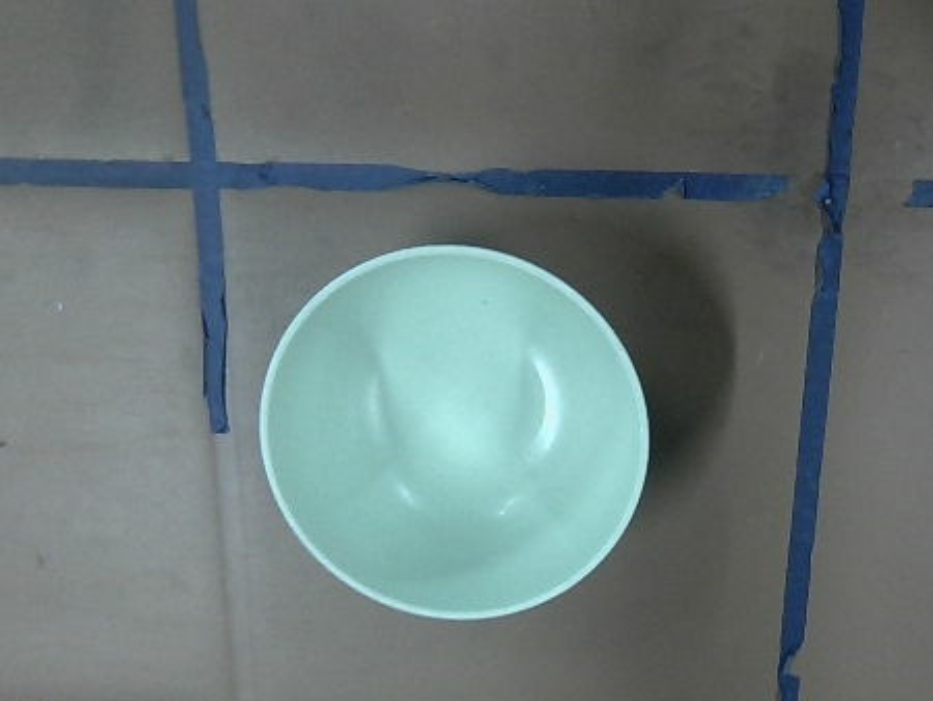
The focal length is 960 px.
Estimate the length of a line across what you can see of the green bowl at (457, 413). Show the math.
True span ≈ 13.4 cm
Edge pixels: (260, 431), (647, 431)
Span in the image = 647 - 260 = 387 px
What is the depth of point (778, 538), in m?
0.397
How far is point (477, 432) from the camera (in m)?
0.381
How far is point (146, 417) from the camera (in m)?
0.388
